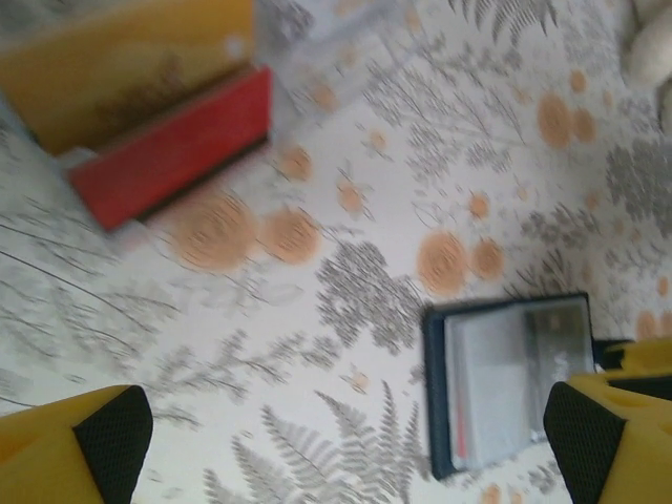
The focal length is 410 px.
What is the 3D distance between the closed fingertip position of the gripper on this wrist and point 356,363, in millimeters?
140

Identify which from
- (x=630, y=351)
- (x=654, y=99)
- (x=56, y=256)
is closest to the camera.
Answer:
(x=56, y=256)

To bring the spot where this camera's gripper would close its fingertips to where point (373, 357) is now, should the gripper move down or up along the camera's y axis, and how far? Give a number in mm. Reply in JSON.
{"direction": "down", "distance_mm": 26}

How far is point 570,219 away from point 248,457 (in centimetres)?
30.2

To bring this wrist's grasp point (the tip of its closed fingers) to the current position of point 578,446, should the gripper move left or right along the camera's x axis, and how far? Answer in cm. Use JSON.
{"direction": "right", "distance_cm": 4.7}

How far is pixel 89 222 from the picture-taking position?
173mm

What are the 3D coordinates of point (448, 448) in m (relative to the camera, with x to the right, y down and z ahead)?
(0.067, 0.120, 0.249)

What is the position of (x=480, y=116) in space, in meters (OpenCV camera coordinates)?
(0.101, -0.098, 0.292)

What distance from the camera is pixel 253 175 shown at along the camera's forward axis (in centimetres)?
20.9

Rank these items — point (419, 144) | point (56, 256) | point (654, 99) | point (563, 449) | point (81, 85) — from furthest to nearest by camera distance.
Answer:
point (654, 99) → point (419, 144) → point (56, 256) → point (81, 85) → point (563, 449)

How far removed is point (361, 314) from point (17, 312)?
0.159m

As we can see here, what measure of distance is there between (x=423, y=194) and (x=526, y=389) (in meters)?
0.153

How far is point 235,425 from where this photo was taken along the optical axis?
7.75 inches

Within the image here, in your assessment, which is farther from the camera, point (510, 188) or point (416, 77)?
point (510, 188)

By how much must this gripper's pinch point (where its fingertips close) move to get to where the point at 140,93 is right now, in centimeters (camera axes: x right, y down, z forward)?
(-6.9, -8.8, 4.3)

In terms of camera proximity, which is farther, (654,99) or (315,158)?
(654,99)

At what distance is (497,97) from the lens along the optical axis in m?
0.302

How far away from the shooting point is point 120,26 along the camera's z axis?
0.117 meters

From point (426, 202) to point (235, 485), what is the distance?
192 millimetres

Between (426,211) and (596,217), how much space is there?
19.3cm

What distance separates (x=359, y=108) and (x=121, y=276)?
0.158 m

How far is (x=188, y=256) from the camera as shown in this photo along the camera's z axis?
7.54 inches

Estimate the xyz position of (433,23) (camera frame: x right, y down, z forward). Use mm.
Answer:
(64, -156, 276)

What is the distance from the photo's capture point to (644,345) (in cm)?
28.5

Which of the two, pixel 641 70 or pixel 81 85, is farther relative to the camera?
pixel 641 70

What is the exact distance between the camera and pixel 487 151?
293 mm

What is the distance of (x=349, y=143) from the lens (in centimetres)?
23.8
